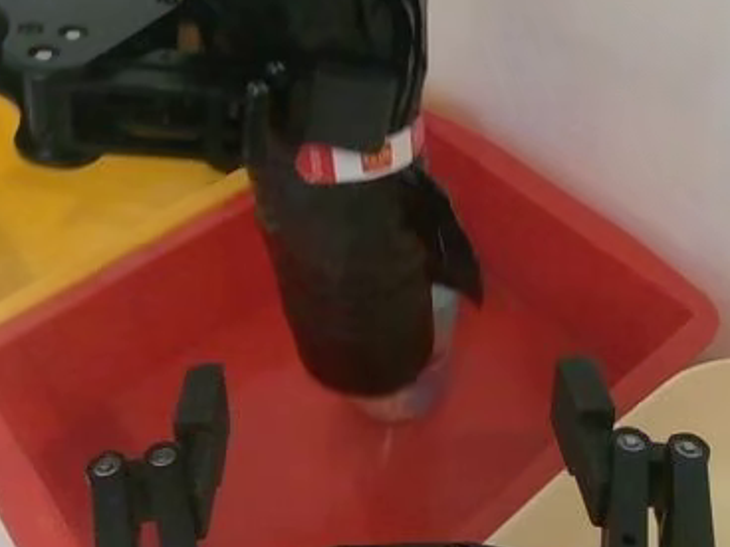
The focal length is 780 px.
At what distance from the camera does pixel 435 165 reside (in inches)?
14.62

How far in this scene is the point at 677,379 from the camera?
268 millimetres

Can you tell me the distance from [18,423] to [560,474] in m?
0.21

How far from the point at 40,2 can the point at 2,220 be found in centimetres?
29.5

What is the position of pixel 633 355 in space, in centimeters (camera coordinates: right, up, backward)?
(11.4, -3.5, -33.5)

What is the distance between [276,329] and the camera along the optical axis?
0.37m

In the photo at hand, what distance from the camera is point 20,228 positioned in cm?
42.3

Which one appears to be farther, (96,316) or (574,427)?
(96,316)

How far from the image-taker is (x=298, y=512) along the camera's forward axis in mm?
318

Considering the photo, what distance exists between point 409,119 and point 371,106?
0.053ft

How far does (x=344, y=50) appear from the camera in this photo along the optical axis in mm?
166

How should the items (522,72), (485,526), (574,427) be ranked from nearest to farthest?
(574,427)
(485,526)
(522,72)

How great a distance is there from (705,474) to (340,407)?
0.21 metres

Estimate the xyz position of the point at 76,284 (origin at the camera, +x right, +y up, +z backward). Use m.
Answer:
(-0.113, -0.004, -0.304)

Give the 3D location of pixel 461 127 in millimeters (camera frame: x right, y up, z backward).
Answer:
(46, 70, -367)

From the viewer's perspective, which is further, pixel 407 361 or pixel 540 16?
pixel 540 16

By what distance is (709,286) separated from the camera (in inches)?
12.67

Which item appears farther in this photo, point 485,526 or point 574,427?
point 485,526

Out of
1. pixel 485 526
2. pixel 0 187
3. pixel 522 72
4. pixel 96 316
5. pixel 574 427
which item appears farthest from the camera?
pixel 0 187

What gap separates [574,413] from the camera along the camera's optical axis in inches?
6.47

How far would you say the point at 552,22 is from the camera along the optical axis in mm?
319

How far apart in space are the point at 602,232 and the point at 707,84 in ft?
0.24

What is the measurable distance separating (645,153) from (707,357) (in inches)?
3.59
